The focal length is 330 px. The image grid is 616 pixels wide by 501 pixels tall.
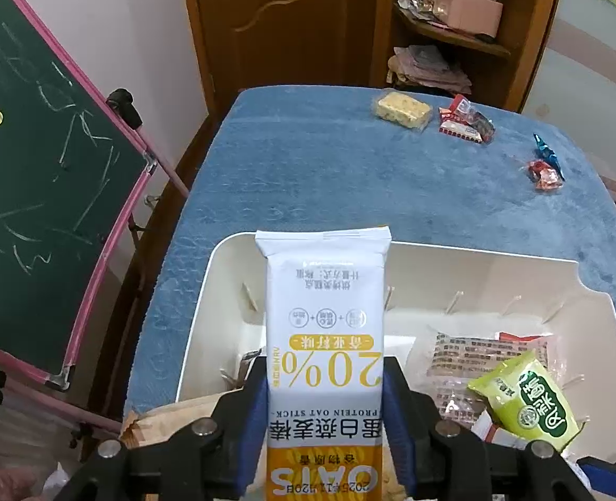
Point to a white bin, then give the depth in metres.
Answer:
(508, 266), 0.210 metres

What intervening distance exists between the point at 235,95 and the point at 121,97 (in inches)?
45.12

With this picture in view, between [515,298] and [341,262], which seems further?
[515,298]

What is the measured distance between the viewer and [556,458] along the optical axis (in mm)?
48

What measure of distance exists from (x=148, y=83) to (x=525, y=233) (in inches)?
49.92

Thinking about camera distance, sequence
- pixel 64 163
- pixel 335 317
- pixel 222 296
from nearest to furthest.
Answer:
pixel 335 317, pixel 222 296, pixel 64 163

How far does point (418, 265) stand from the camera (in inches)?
8.85

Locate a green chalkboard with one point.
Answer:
[7,181]

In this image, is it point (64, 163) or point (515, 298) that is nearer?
point (515, 298)

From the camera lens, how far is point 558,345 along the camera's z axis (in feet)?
0.77

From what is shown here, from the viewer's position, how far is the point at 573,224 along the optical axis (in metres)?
0.34

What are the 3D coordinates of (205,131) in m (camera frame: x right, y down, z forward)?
(-0.543, -0.642, 1.585)

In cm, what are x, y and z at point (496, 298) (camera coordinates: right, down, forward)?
(16.1, 3.7, 24.2)

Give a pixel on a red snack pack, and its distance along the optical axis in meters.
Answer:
(463,128), 0.431 meters

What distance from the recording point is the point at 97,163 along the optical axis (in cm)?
50.4

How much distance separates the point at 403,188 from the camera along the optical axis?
1.200 feet

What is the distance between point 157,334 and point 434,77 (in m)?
1.22

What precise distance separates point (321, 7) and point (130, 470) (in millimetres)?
1584

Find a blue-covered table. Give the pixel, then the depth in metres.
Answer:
(350, 176), 0.379 metres

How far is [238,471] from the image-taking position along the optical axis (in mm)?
62

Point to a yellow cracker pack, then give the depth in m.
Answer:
[402, 110], 0.434 m

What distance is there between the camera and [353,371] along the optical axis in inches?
4.06
